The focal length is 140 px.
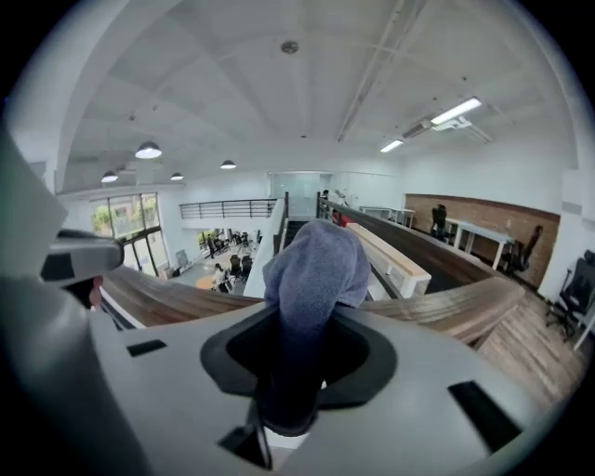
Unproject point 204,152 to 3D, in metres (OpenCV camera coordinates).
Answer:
(-4.373, -3.768, 5.230)

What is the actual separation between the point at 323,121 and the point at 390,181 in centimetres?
367.9

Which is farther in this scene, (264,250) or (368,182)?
(368,182)

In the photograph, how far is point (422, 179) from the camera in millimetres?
3857

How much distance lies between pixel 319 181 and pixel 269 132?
349.7 centimetres

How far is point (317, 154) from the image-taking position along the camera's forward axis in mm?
5340

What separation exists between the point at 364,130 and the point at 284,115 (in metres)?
2.680

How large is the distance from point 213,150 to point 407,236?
24.849 ft

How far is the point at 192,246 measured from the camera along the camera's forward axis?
764.1 centimetres

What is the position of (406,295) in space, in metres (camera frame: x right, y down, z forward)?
(0.661, 0.382, 0.700)

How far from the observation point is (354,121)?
10.678 ft

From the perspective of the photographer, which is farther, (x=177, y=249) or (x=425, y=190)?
(x=177, y=249)

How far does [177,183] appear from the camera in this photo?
594.3 centimetres

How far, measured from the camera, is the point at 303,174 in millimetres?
7117

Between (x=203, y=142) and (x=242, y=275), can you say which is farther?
(x=242, y=275)

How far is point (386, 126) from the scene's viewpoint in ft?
10.829

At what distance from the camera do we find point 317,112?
3.293m
